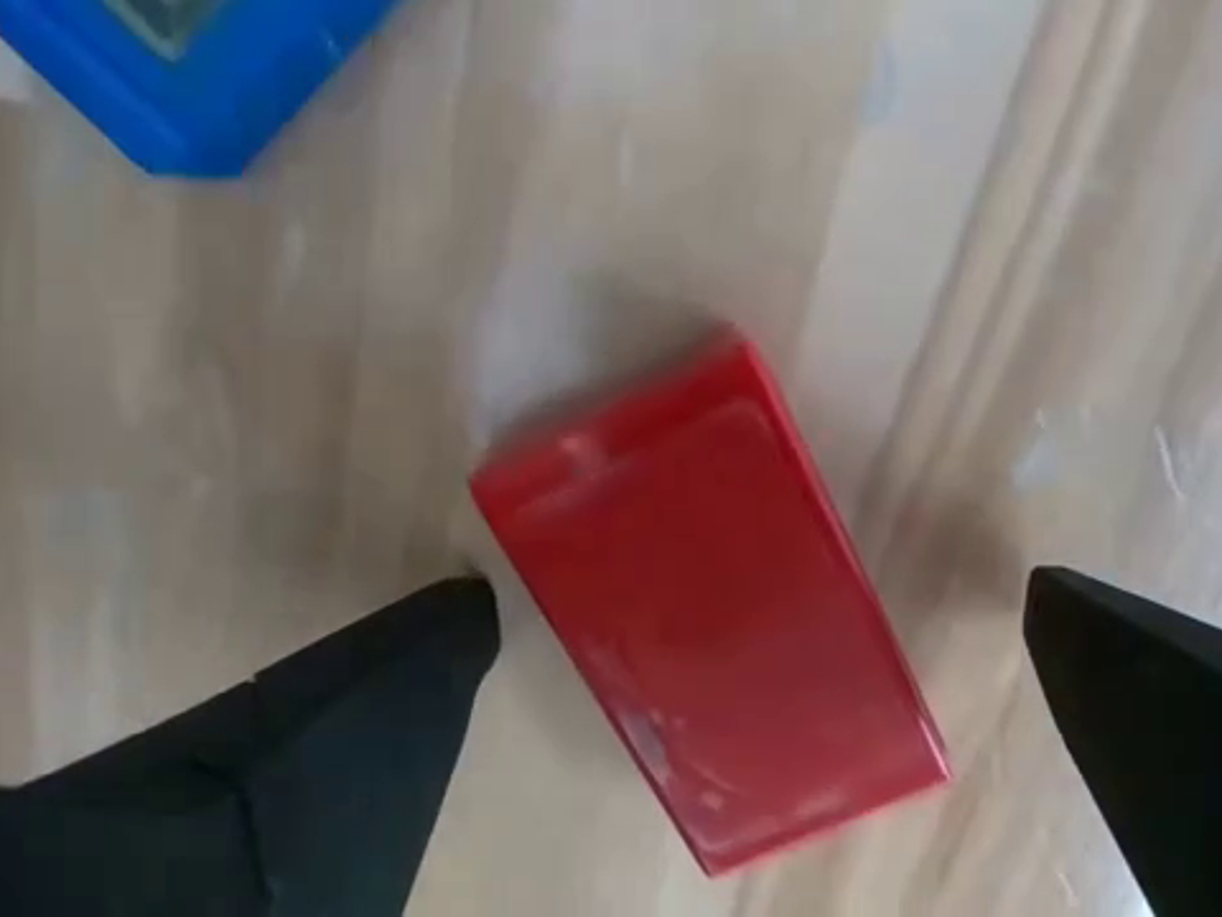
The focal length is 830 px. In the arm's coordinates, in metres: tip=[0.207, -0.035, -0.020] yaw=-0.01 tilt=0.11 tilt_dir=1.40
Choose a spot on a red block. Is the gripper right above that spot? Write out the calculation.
Red block: at (714, 612)
Where the gripper would land: (772, 597)
Gap right in the image ≈ -0.008 m
Gap up in the image ≈ 0.007 m
Image right, in the arm's axes = (cos(yaw), sin(yaw)) = (cos(-0.01), sin(-0.01)) = (1.000, -0.010)
Image up, in the arm's axes = (-sin(yaw), cos(yaw)) = (0.010, 1.000)
Move = gap right × image right + gap up × image up = -0.008 × (1.000, -0.010) + 0.007 × (0.010, 1.000) = (-0.008, 0.007) m
Target = tip + move = (0.207, -0.035) + (-0.008, 0.007) = (0.199, -0.028) m
Distance to move = √((-0.008)² + 0.007²) = 0.011 m
Lined up (within 0.02 m)? 0.011 < 0.02, so yes
